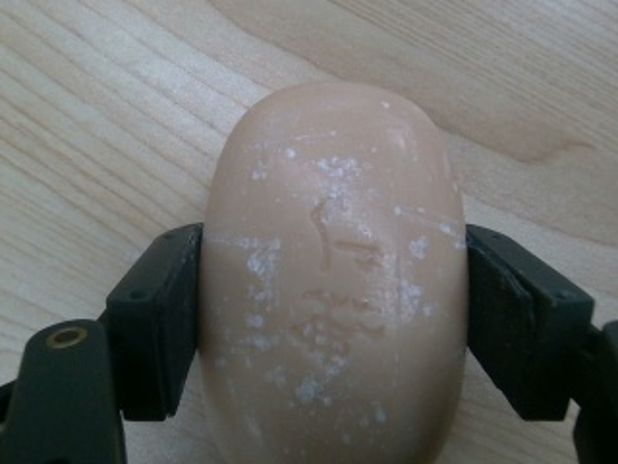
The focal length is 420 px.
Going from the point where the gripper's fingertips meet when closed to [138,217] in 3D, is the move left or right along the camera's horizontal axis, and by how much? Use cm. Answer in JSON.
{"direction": "left", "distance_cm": 5.0}

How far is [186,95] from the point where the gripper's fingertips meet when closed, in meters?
0.058

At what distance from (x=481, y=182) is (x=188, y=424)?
96 mm

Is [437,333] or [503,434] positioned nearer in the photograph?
[437,333]

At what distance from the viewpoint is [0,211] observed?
108 mm

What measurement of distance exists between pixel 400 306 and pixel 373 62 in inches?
2.93

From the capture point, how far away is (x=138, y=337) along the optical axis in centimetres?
6.3

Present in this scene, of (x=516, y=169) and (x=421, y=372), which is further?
(x=516, y=169)

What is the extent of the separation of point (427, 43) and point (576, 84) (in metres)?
0.042

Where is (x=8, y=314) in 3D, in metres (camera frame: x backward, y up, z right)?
(-0.105, -0.021, -0.077)

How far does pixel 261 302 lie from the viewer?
0.070 m

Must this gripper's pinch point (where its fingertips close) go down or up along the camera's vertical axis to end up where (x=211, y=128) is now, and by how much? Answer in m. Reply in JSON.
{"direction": "up", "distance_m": 0.034}

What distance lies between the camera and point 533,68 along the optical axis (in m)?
0.116

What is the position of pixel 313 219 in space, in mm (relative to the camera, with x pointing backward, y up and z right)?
(-71, 2, 1)

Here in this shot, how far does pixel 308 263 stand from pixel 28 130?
93 mm

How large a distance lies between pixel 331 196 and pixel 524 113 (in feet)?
0.243

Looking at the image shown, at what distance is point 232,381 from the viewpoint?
0.071 meters

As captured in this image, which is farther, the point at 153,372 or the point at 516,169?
the point at 516,169

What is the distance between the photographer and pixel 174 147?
0.364 ft

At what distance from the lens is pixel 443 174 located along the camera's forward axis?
0.078 meters

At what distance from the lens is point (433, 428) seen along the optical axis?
72mm

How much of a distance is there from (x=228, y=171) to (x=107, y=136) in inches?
2.07

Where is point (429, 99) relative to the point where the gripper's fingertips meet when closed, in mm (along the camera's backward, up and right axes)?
(-2, 42, 28)

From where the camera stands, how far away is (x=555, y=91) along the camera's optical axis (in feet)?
0.379

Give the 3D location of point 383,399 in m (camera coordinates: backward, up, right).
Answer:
(-0.067, -0.027, 0.012)
